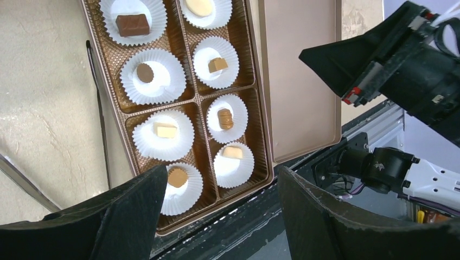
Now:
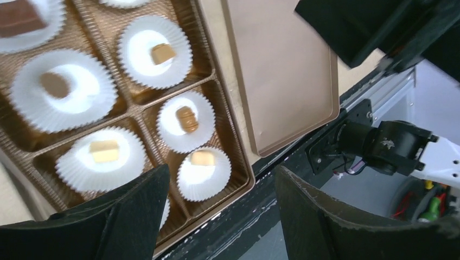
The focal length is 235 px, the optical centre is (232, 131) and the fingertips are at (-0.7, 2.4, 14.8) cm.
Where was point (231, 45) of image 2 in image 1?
[263, 68]
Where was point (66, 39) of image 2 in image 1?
[159, 44]
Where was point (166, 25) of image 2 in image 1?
[225, 45]
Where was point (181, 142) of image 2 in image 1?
[218, 136]
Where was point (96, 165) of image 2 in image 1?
[156, 139]
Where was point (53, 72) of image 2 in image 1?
[145, 64]
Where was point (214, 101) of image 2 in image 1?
[249, 106]
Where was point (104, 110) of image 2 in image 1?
[174, 96]
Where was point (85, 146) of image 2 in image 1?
[150, 124]
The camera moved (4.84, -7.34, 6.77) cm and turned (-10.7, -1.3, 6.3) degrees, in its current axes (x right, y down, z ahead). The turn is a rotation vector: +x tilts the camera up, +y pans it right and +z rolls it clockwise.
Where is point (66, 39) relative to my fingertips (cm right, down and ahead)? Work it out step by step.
Same point in image 1: (159, 44)
Lens distortion: small
Corrected for the turn = (159, 44) rotated by (10.7, 1.3, -6.3) degrees = (146, 0)
Disparity in x = 146 - 66 = 80 px
Pixels from centre = 146 - 232 = -86 px
Depth = (focal length · move right - pixels from centre · move ahead) / disparity = (235 · 4.84 - (-86) · 6.77) / 80 = (1137.4 - (-582.22)) / 80 = 1719.62 / 80 = 21.5 cm
Right of the camera ≈ -15.4 cm
Down from the camera ≈ -8.5 cm
Offset = (right, down, depth) - fingertips = (-15.4, -8.5, 21.5) - (-0.7, 2.4, 14.8) = (-14.7, -10.9, 6.7) cm
Would the fingertips close on that exact spot? no
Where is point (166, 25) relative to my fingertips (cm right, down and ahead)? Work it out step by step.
Same point in image 1: (225, 45)
Lens distortion: small
Corrected for the turn = (225, 45) rotated by (10.7, 1.3, -6.3) degrees = (217, -8)
Disparity in x = 217 - 166 = 51 px
Pixels from centre = 217 - 232 = -15 px
Depth = (focal length · move right - pixels from centre · move ahead) / disparity = (235 · 4.84 - (-15) · 6.77) / 51 = (1137.4 - (-101.55)) / 51 = 1238.95 / 51 = 24.3 cm
Right of the camera ≈ -6.9 cm
Down from the camera ≈ -11.1 cm
Offset = (right, down, depth) - fingertips = (-6.9, -11.1, 24.3) - (-0.7, 2.4, 14.8) = (-6.2, -13.5, 9.5) cm
Would the fingertips close on that exact spot? no
